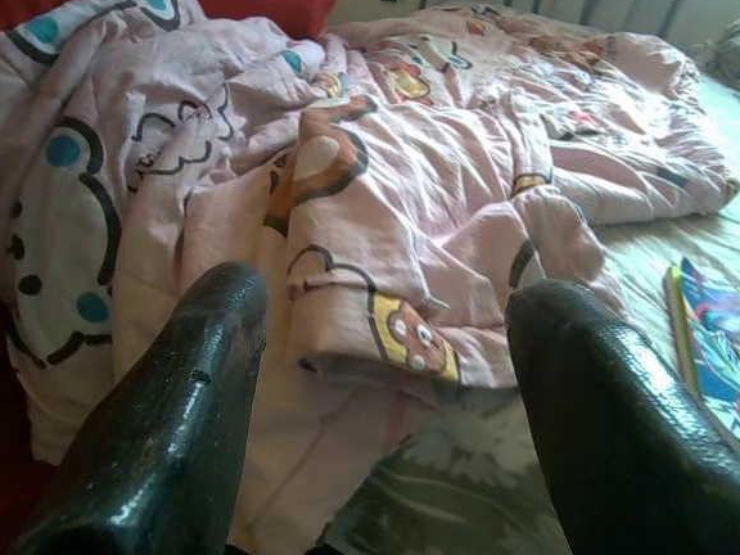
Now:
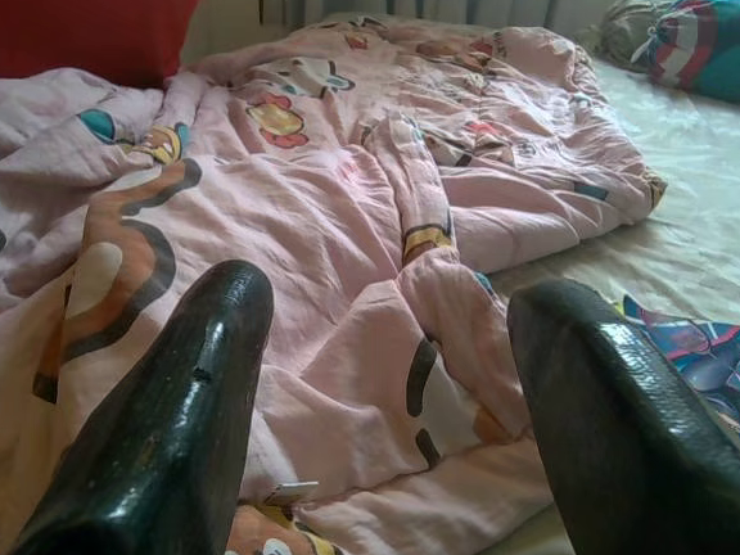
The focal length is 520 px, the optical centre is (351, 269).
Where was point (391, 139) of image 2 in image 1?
[511, 109]
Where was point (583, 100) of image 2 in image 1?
[682, 108]
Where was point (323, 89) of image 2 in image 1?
[445, 64]
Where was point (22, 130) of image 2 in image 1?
[240, 58]
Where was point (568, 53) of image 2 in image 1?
[677, 64]
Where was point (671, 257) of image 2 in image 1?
[733, 246]
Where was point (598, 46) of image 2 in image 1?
[709, 62]
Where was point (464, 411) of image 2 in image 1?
hidden
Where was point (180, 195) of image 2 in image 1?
[367, 117]
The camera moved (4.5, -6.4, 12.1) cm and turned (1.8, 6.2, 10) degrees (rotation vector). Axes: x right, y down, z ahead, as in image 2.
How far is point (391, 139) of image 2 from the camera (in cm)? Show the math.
Match in image 1: (511, 109)
Lens distortion: small
Corrected for the turn = (511, 109) rotated by (-1.8, -6.2, -10) degrees = (423, 111)
Parallax in x = 423 - 391 = 32 px
Pixels from centre = 423 - 351 = 72 px
Depth = (focal length * move right - pixels from centre * move ahead) / parallax = (520 * 4.5 - 72 * 12.1) / 32 = (2340 - 871.2) / 32 = 1468.8 / 32 = 45.9 cm
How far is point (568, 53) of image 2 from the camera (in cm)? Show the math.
Match in image 1: (677, 64)
Lens distortion: small
Corrected for the turn = (677, 64) rotated by (-1.8, -6.2, -10) degrees = (565, 48)
Parallax in y = 48 - 53 = -5 px, too small to triangulate
Depth by eye ~ 93.7 cm
